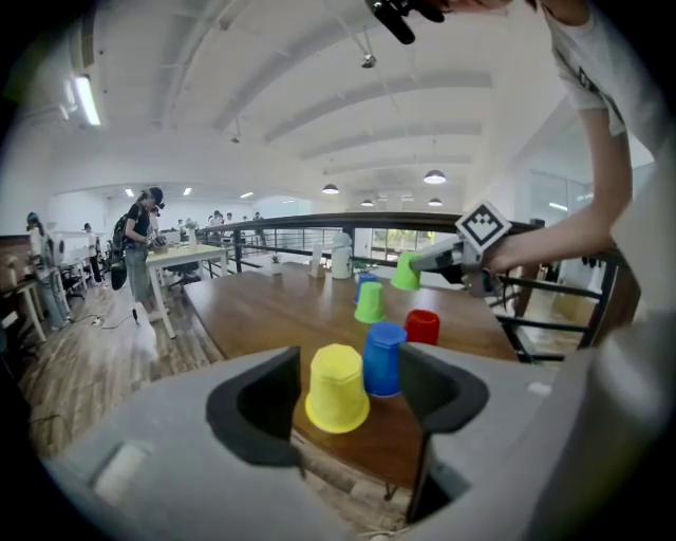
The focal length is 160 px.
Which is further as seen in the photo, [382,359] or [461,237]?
[461,237]

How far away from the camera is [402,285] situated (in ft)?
1.071

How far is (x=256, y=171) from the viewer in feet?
11.981

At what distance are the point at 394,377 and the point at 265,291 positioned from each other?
18.11 inches

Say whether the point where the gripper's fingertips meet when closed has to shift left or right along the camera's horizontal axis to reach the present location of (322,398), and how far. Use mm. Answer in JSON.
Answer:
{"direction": "left", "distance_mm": 29}

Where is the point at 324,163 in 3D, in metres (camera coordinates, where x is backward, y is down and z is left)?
(-4.685, -3.479, 0.675)

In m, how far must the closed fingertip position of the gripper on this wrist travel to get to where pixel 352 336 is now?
0.199

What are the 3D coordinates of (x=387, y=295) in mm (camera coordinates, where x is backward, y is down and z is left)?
(-494, 87, -134)

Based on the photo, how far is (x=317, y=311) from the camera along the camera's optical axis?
0.385 meters

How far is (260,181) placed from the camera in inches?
151.18

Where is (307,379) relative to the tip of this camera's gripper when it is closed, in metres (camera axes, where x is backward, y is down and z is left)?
(-0.081, 0.102, 0.060)

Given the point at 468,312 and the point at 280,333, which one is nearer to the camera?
the point at 280,333

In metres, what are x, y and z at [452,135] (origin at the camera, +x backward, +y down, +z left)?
(-2.592, -3.054, -2.473)

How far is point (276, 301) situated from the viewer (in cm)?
42.2

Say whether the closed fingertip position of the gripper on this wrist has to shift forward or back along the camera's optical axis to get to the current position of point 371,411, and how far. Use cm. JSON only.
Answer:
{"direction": "forward", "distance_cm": 3.7}

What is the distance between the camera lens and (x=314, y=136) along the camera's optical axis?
3.490m

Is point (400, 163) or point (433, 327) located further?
point (400, 163)

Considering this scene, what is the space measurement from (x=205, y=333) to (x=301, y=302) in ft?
0.801

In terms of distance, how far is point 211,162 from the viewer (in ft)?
8.701

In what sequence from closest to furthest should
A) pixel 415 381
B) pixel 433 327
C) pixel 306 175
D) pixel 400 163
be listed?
pixel 415 381 < pixel 433 327 < pixel 400 163 < pixel 306 175

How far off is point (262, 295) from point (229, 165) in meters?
4.527

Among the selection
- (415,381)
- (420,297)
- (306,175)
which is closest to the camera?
(415,381)

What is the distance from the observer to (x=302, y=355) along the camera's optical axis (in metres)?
0.236

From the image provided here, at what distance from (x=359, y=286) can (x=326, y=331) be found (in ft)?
0.537

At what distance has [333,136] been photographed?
11.490 feet

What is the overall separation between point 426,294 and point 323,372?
1.560 feet

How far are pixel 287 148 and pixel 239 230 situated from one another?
400.4cm
